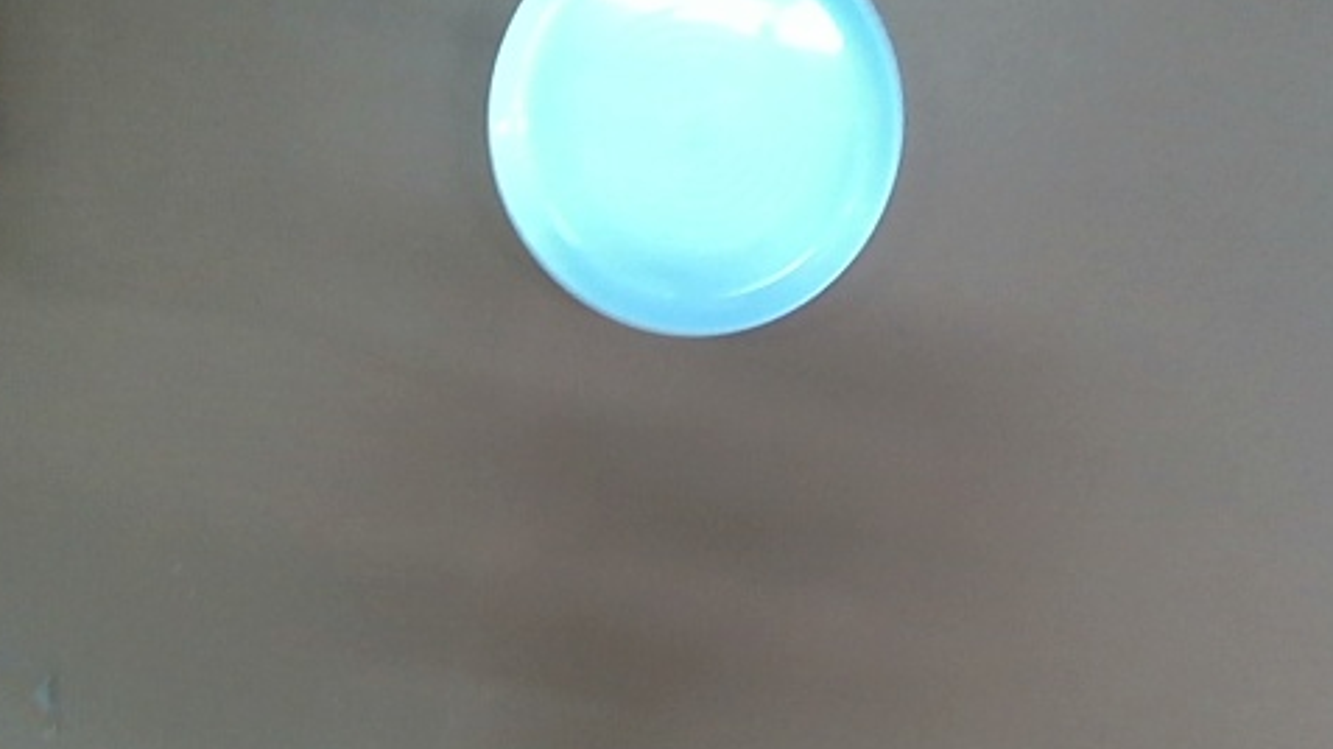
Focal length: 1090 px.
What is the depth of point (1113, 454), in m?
0.557
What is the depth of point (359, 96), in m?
0.495
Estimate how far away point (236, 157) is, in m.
0.503
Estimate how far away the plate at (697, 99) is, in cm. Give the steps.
Actual size ≈ 18.6 cm
Edge pixels: (490, 118), (901, 118)
Size in the image = 901 − 490 = 411 px
Depth = focal length × actual size / size in the image = 1090 × 18.6 / 411 = 49.3 cm
